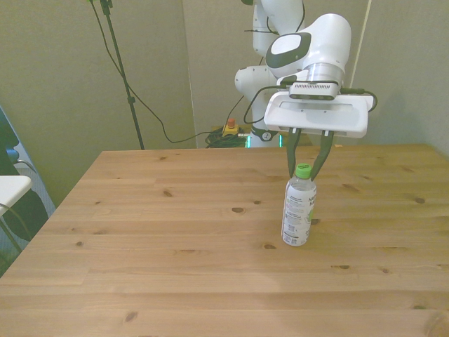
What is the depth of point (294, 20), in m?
0.71
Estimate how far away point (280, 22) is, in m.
0.72
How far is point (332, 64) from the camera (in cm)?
52.8
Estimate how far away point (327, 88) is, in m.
0.53
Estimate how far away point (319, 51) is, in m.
0.54
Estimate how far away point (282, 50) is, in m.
0.58
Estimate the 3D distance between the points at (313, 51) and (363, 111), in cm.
16.1
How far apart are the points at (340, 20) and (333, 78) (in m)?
0.13
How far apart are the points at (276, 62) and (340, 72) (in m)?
0.13
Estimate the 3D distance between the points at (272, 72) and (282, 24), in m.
0.20
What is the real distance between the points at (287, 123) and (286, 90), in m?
0.07
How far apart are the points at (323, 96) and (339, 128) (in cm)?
7.0
